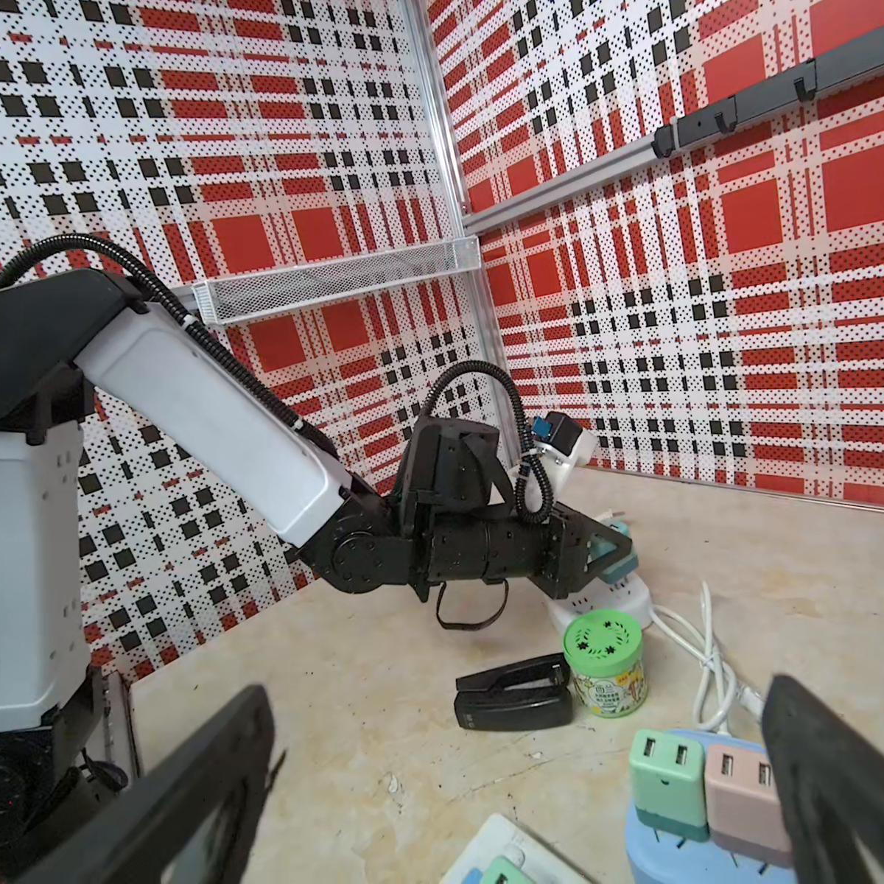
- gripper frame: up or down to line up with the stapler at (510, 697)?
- Move down.
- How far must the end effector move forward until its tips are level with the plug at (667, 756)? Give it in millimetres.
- Looks like 112 mm.
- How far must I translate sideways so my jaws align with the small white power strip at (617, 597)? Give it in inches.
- 4.4 in right, roughly.
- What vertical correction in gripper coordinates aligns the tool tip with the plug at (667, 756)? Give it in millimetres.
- It's 196 mm down in the gripper's frame.
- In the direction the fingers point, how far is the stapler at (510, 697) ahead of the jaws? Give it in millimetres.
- About 215 mm, forward only.
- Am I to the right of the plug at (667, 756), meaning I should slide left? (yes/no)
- no
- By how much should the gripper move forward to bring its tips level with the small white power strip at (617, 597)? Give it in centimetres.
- 31.1 cm in the pointing direction.
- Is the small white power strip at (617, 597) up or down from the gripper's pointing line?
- Go down.
